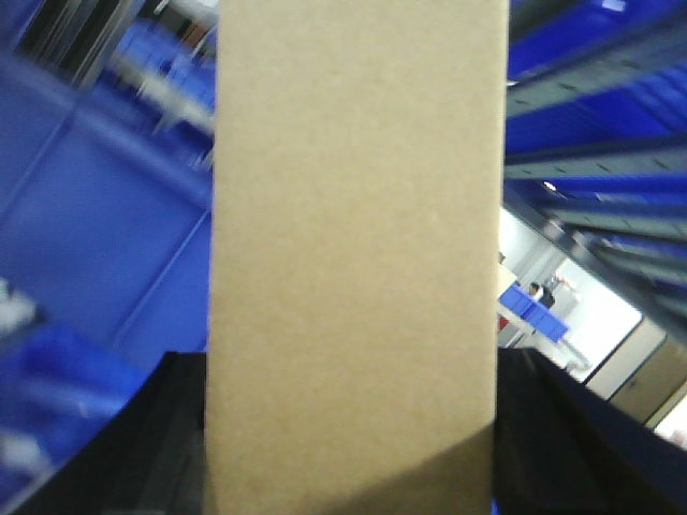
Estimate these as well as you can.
how far away is pixel column 136, row 226 from the camera in this shot
I need it in mm. Roughly is fine.
Answer: 465
Say the depth of the cardboard box at column 354, row 258. I need it in mm. Roughly is fine.
Answer: 86
Give me the depth of pixel column 423, row 376. I need it in mm. Roughly is fine.
Answer: 86
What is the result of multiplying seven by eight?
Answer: Seven multiplied by eight equals fifty-six.
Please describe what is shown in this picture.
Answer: A plain tan, box-like object stands upright in the foreground between dark gripper parts, with blurred blue and grey shelf-like structures behind it.
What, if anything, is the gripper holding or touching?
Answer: A plain tan, box-like object
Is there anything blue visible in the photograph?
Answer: Yes, there are blue surfaces visible in the background.
